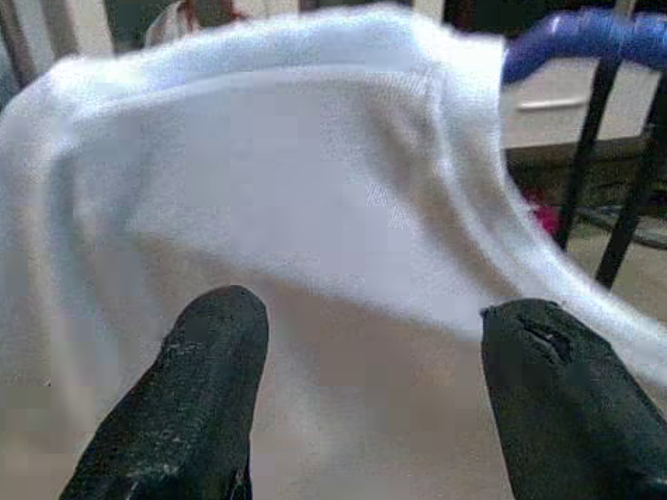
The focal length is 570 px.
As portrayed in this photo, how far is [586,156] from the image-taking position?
34.53 inches

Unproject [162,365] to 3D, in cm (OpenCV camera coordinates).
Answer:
(-2.2, 1.5, 7.2)

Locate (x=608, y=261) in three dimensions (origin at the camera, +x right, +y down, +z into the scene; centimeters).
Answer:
(44.6, 2.0, 92.6)

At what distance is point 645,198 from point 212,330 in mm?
972

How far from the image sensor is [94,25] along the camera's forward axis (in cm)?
93.0

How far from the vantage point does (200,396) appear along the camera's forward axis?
0.214 ft

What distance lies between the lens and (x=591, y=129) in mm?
870

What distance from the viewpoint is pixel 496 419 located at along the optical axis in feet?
0.307

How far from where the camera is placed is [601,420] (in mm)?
64

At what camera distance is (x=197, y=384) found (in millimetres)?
67

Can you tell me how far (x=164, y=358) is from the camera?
73 mm

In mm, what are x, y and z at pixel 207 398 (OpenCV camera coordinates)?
(-15, 17, 65)

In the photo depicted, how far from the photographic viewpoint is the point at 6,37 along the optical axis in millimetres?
527
